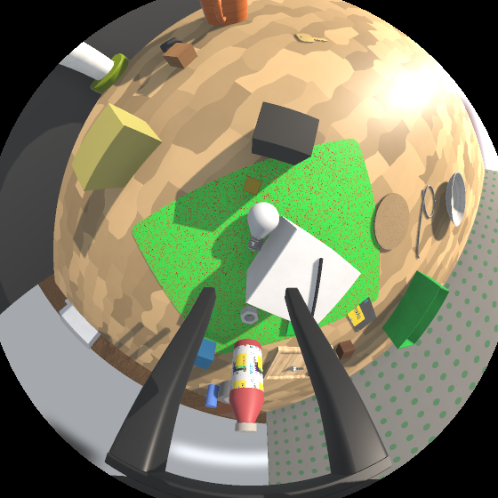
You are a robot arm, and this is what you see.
What do the fingertips have to move, sideways, up/down and forward/back, to reach the block at 252,185 in meters?
Answer: 0.001 m to the right / 0.077 m up / 0.088 m forward
How far is the surface at 349,339 in front of your fingers, counting only the direction they point in meters?
Answer: 0.102 m
to point at the box at 298,271 how must the gripper move in left right and up down
Measure in meters.
Answer: 0.044 m to the right / 0.002 m up
